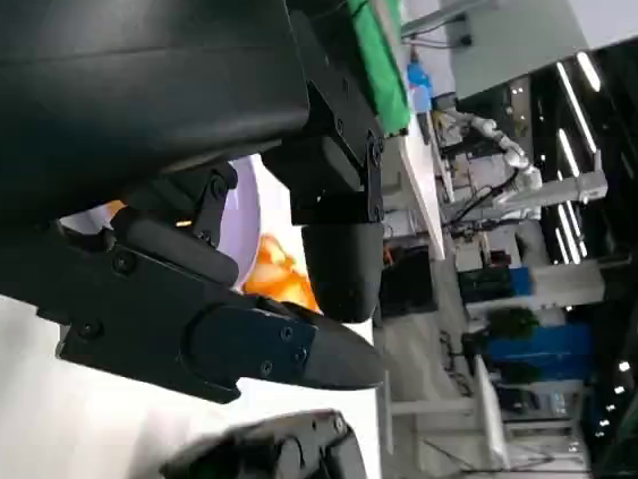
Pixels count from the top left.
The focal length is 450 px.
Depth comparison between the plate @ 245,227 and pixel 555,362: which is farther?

pixel 555,362

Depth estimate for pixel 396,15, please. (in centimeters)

123.7 centimeters

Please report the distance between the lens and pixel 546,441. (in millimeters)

4735 millimeters

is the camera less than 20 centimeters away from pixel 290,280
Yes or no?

no

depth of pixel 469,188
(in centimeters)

465.5 centimeters

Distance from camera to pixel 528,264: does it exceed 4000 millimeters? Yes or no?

yes

